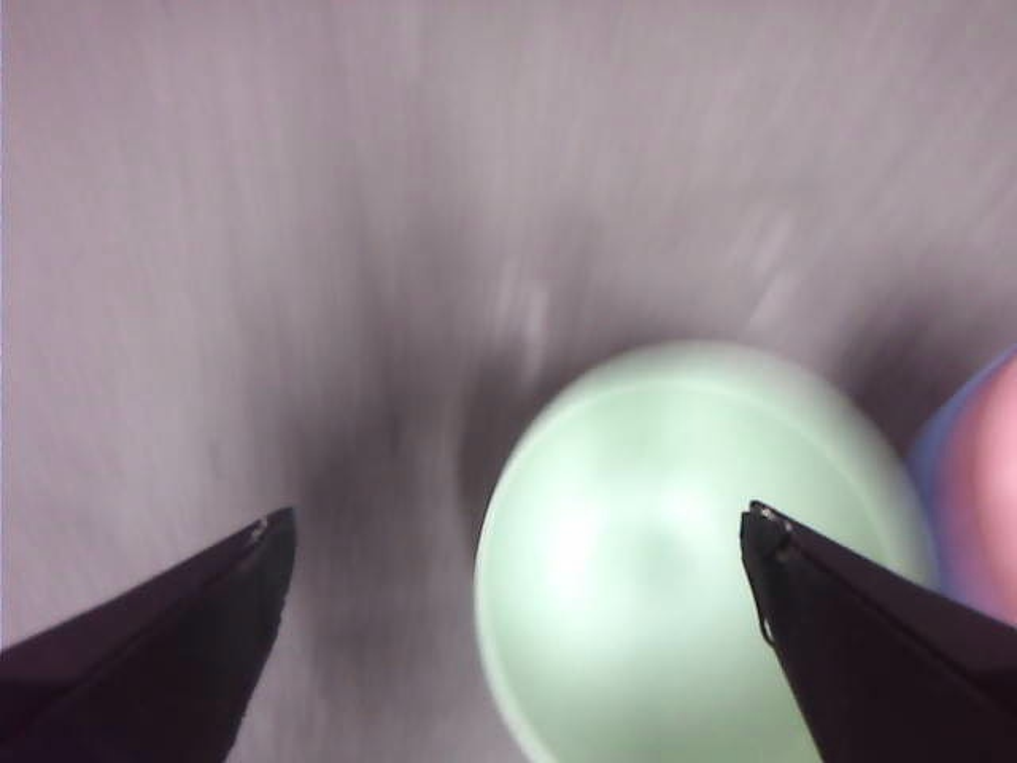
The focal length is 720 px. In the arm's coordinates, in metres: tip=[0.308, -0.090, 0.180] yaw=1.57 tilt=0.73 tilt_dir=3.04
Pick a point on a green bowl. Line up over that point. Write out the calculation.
Green bowl: at (668, 542)
Where the gripper would land: (494, 586)
Offset right in the picture ≈ 0.075 m
Offset up in the picture ≈ 0.023 m
Picture right, in the arm's axes = (cos(yaw), sin(yaw)) = (cos(1.57), sin(1.57)) = (0.001, 1.000)
Picture up, in the arm's axes = (-sin(yaw), cos(yaw)) = (-1.000, 0.001)
Move = offset right × picture right + offset up × picture up = 0.075 × (0.001, 1.000) + 0.023 × (-1.000, 0.001) = (-0.023, 0.075) m
Goal = tip + move = (0.308, -0.090) + (-0.023, 0.075) = (0.285, -0.015) m
Length of the move = √((-0.023)² + 0.075²) = 0.078 m
Lined up to begin with (within 0.02 m)? 0.078 ≥ 0.02, so no
